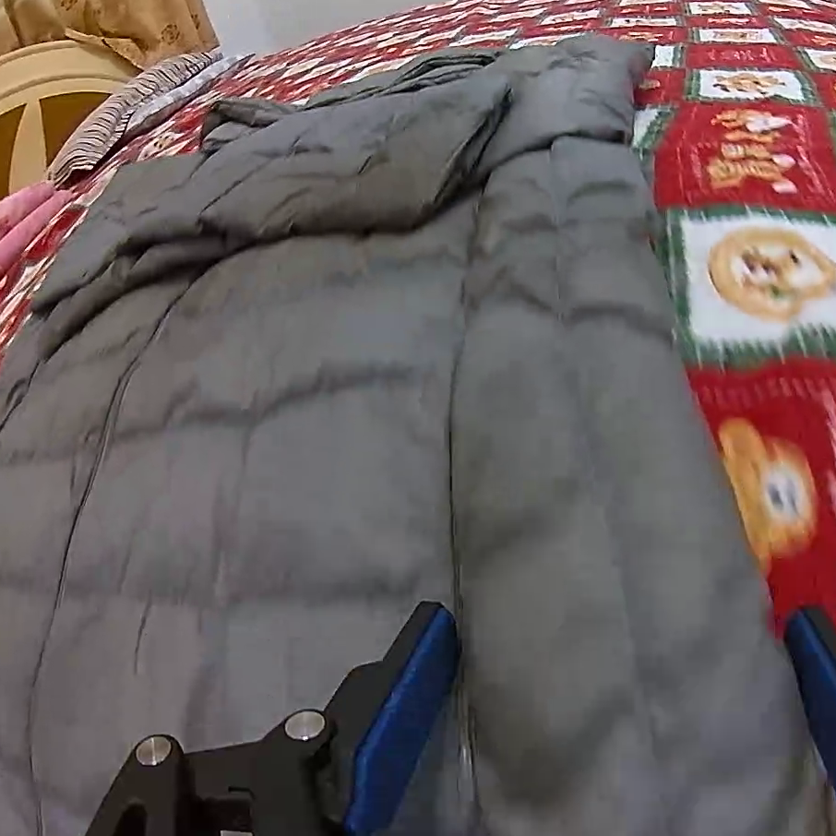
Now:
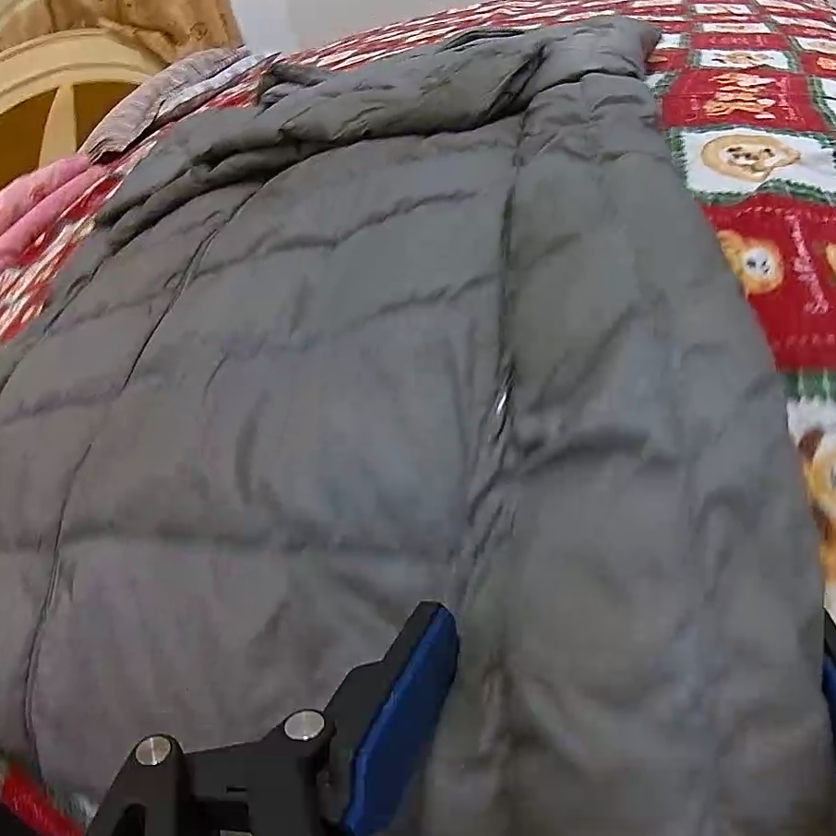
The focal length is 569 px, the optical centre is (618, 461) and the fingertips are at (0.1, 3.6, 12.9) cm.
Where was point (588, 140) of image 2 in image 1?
[556, 276]
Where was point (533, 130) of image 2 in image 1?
[487, 244]
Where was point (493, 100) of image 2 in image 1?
[440, 185]
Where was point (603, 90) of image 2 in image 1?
[578, 171]
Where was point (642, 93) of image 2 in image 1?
[630, 171]
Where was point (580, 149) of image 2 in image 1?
[545, 293]
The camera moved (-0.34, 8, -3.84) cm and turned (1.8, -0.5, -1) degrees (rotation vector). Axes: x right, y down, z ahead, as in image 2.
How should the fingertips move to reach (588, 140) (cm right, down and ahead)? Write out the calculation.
Match in image 1: (556, 276)
Lens distortion: too large to triangulate
Depth ≈ 19.0 cm
Right of the camera ≈ -1.1 cm
Down from the camera ≈ -12.1 cm
Offset = (right, down, depth) - fingertips = (-1.1, -12.1, 19.0) - (0.1, 3.6, 12.9) = (-1.2, -15.7, 6.1) cm
Between the fingers? no
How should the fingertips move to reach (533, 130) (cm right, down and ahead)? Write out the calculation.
Match in image 1: (487, 244)
Lens distortion: too large to triangulate
Depth ≈ 20.4 cm
Right of the camera ≈ -3.5 cm
Down from the camera ≈ -13.7 cm
Offset = (right, down, depth) - fingertips = (-3.5, -13.7, 20.4) - (0.1, 3.6, 12.9) = (-3.6, -17.3, 7.5) cm
Between the fingers? no
